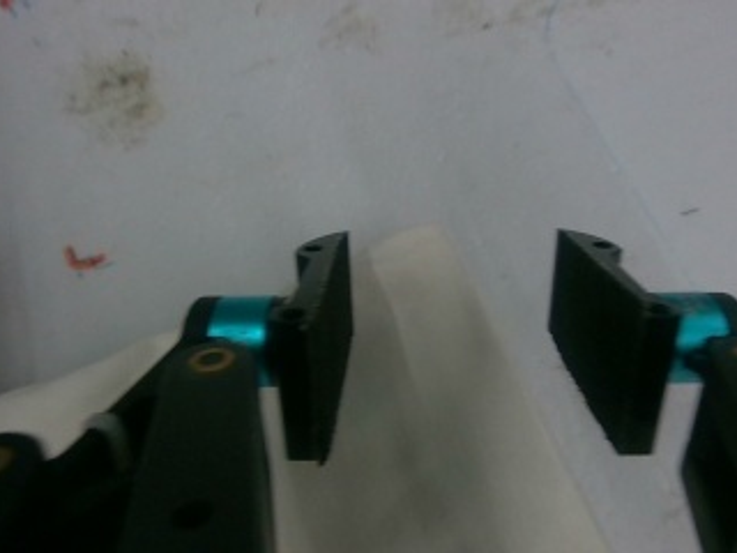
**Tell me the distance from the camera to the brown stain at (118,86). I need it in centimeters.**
15.7

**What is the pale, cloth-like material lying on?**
A stained whitish surface

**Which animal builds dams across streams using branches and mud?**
Beavers build dams across streams using branches and mud.

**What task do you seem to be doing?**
Possibly picking up or folding pale fabric

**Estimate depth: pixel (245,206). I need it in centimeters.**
14.4

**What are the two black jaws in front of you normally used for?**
They are used for gripping and holding objects.

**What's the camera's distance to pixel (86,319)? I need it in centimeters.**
13.5

